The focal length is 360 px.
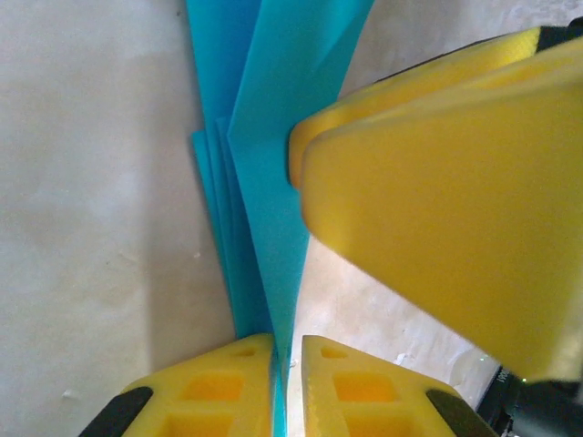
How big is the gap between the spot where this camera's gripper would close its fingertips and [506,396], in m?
0.325

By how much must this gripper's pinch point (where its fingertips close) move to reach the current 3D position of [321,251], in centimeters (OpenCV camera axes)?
(1.0, -2.5, 1.1)

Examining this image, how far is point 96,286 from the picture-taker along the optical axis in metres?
0.062

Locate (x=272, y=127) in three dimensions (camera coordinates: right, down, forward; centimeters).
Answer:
(-0.3, -2.0, 7.7)

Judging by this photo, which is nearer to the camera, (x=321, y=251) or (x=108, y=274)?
(x=108, y=274)

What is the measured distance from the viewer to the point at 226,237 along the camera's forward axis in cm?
7.7

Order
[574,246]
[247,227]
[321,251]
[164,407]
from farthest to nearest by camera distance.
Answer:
[321,251] > [247,227] > [164,407] > [574,246]

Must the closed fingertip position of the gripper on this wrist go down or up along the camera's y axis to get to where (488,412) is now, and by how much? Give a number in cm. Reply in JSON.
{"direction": "down", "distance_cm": 13.1}

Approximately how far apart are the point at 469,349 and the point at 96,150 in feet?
0.850

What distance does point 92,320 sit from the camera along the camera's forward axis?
0.062 m

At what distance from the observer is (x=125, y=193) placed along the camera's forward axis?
6.2 cm

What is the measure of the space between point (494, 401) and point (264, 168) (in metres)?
0.344

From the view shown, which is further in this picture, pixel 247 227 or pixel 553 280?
pixel 247 227

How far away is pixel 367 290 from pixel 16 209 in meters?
0.106

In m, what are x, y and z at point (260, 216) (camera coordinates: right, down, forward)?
(-0.006, -0.001, 0.079)

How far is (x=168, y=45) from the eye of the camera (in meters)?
0.063

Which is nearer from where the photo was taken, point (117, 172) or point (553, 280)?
point (553, 280)

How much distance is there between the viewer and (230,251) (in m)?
0.079

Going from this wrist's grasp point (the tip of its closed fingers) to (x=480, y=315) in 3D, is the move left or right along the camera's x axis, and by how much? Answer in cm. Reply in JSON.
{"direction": "right", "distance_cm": 2.2}

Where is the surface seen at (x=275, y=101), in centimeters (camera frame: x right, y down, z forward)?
(-0.2, -2.5, 7.6)

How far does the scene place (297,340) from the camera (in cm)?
10.5

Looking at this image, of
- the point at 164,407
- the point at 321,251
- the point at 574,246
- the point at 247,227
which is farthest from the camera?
the point at 321,251

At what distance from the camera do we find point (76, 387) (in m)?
0.063

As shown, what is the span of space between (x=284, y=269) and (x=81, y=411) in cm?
4.9

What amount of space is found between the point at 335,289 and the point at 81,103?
0.085 m

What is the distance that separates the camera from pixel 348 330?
12.4 centimetres
